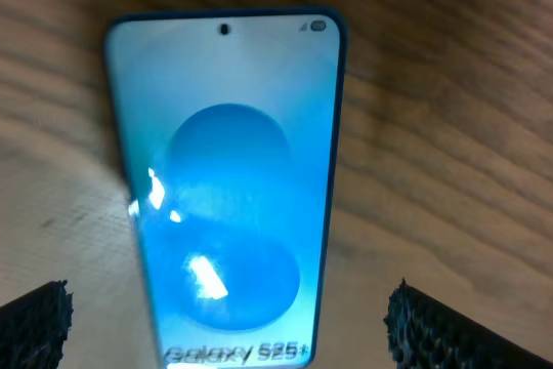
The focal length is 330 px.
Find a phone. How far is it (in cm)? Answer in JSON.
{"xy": [225, 77], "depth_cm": 10.7}
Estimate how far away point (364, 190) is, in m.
0.135
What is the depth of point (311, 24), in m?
0.102
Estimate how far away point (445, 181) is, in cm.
13.6
